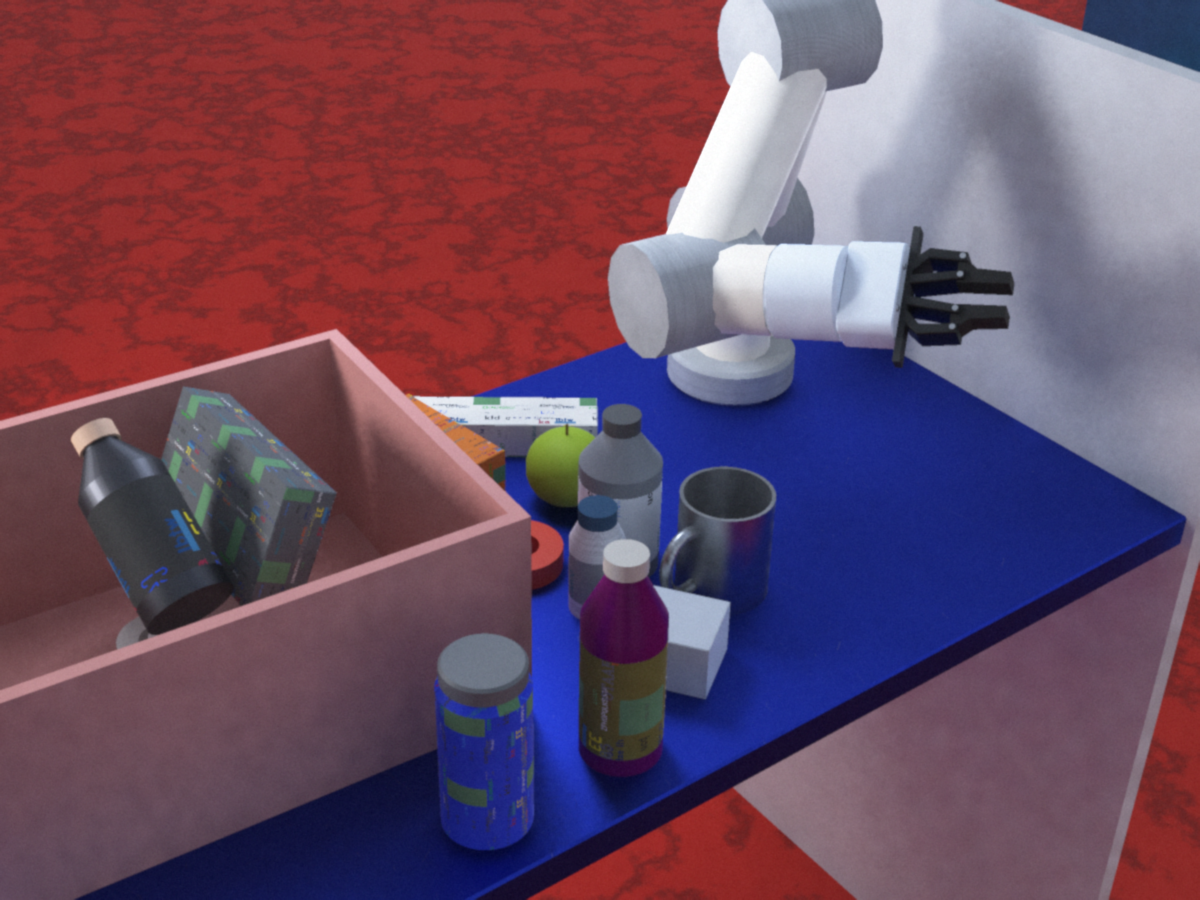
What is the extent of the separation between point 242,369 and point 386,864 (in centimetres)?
40.8

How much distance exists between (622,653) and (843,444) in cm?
48.6

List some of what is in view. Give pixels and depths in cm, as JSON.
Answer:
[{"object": "mug", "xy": [719, 543], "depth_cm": 124.9}]

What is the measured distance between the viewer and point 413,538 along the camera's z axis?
126.6cm

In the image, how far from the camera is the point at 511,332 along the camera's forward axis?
125.14 inches

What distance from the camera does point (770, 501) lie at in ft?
4.189

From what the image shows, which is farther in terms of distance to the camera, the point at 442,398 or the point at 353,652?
the point at 442,398

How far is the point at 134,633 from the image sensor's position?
48.08 inches

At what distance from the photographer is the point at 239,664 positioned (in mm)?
1021

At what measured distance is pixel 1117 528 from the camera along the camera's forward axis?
54.83 inches

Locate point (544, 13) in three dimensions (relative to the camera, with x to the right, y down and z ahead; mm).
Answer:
(-160, -1256, 4761)

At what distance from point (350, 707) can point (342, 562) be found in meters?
0.255

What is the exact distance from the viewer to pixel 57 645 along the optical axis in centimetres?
123.7

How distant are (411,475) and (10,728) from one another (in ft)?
1.222

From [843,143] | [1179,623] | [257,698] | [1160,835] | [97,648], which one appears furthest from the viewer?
[1160,835]

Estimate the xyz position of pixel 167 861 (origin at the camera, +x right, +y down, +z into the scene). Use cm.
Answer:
(-27.8, 26.5, 106.5)

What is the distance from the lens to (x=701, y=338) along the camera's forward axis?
1.287 m

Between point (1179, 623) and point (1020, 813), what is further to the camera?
point (1020, 813)
